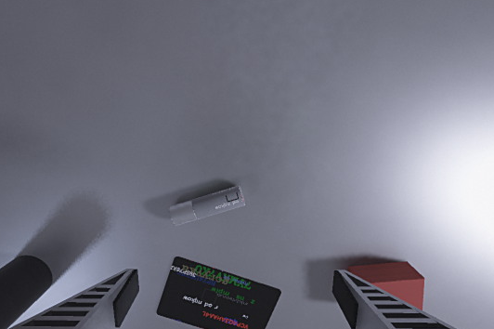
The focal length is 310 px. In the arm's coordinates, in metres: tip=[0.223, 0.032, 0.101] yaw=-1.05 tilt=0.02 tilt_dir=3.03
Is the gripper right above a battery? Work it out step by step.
Battery: pixel (207, 205)
Where the gripper would land: (237, 206)
Error right in the image ≈ -0.020 m
Error up in the image ≈ 0.005 m
Image right, in the arm's axes = (cos(yaw), sin(yaw)) = (cos(-1.05), sin(-1.05)) = (0.498, -0.867)
Image up, in the arm's axes = (-sin(yaw), cos(yaw)) = (0.867, 0.498)
Move = error right × image right + error up × image up = -0.020 × (0.498, -0.867) + 0.005 × (0.867, 0.498) = (-0.006, 0.020) m
New position = tip + move = (0.223, 0.032) + (-0.006, 0.020) = (0.217, 0.052) m
Distance to move = √((-0.006)² + 0.020²) = 0.021 m
Lined up (within 0.02 m)? 0.021 ≥ 0.02, so no
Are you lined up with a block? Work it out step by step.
Block: pixel (394, 280)
Where the gripper would land: (237, 206)
Error right in the image ≈ 0.105 m
Error up in the image ≈ -0.043 m
Image right, in the arm's axes = (cos(yaw), sin(yaw)) = (cos(-1.05), sin(-1.05)) = (0.498, -0.867)
Image up, in the arm's axes = (-sin(yaw), cos(yaw)) = (0.867, 0.498)
Move = error right × image right + error up × image up = 0.105 × (0.498, -0.867) + (-0.043) × (0.867, 0.498) = (0.015, -0.112) m
New position = tip + move = (0.223, 0.032) + (0.015, -0.112) = (0.238, -0.080) m
Distance to move = √(0.015² + (-0.112)²) = 0.113 m
Lined up (within 0.02 m)? 0.113 ≥ 0.02, so no
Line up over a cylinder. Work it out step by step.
Cylinder: pixel (9, 294)
Where the gripper would land: (237, 206)
Error right in the image ≈ -0.145 m
Error up in the image ≈ -0.047 m
Image right, in the arm's axes = (cos(yaw), sin(yaw)) = (cos(-1.05), sin(-1.05)) = (0.498, -0.867)
Image up, in the arm's axes = (-sin(yaw), cos(yaw)) = (0.867, 0.498)
Move = error right × image right + error up × image up = -0.145 × (0.498, -0.867) + (-0.047) × (0.867, 0.498) = (-0.113, 0.102) m
New position = tip + move = (0.223, 0.032) + (-0.113, 0.102) = (0.110, 0.134) m
Distance to move = √((-0.113)² + 0.102²) = 0.152 m
Lined up to begin with (within 0.02 m)? 0.152 ≥ 0.02, so no
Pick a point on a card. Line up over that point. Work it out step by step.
Card: pixel (217, 300)
Where the gripper would land: (237, 206)
Error right in the image ≈ -0.015 m
Error up in the image ≈ -0.077 m
Image right, in the arm's axes = (cos(yaw), sin(yaw)) = (cos(-1.05), sin(-1.05)) = (0.498, -0.867)
Image up, in the arm's axes = (-sin(yaw), cos(yaw)) = (0.867, 0.498)
Move = error right × image right + error up × image up = -0.015 × (0.498, -0.867) + (-0.077) × (0.867, 0.498) = (-0.074, -0.025) m
New position = tip + move = (0.223, 0.032) + (-0.074, -0.025) = (0.149, 0.007) m
Distance to move = √((-0.074)² + (-0.025)²) = 0.078 m
Lined up to begin with (within 0.02 m)? 0.078 ≥ 0.02, so no
